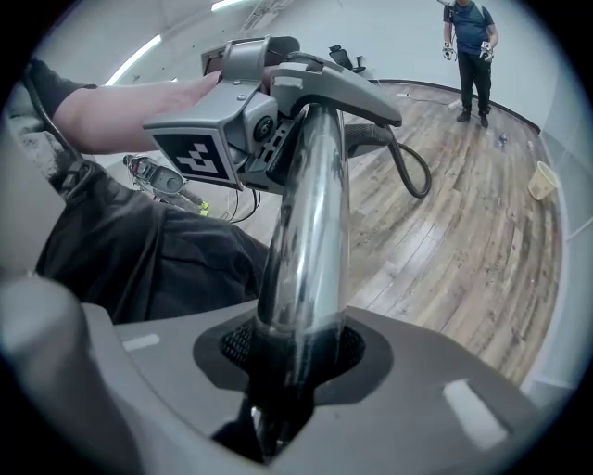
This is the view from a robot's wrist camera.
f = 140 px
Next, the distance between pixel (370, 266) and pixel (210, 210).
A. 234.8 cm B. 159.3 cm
A. 234.8 cm
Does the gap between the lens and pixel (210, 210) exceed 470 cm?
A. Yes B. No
B. No
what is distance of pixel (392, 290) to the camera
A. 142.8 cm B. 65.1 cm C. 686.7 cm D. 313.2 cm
B. 65.1 cm
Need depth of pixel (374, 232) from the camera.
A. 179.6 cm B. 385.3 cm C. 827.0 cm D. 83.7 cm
D. 83.7 cm
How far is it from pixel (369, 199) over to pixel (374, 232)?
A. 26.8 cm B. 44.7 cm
A. 26.8 cm
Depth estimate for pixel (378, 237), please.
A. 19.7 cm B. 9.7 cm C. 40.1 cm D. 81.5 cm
D. 81.5 cm
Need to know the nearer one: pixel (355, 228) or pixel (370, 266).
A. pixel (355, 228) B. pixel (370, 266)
B. pixel (370, 266)
